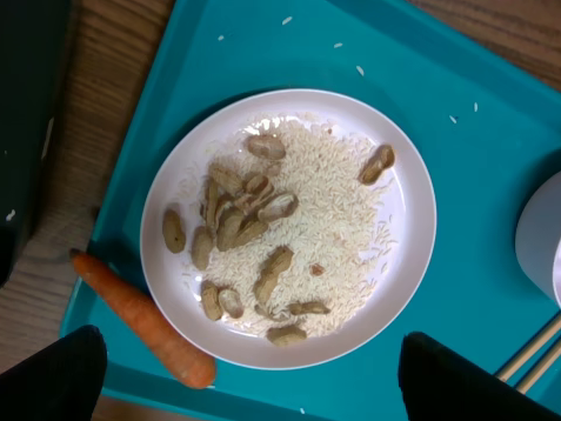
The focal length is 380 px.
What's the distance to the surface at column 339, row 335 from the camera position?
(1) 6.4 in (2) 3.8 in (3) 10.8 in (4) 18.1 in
(3) 10.8 in
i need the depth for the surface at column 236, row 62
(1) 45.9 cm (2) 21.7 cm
(2) 21.7 cm
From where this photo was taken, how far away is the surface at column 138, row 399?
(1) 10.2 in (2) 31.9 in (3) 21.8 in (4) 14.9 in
(1) 10.2 in
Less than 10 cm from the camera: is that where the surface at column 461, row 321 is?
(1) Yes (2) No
(2) No
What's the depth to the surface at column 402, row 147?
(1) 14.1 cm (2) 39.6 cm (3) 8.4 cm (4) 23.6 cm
(4) 23.6 cm
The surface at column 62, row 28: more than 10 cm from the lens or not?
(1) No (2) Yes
(2) Yes
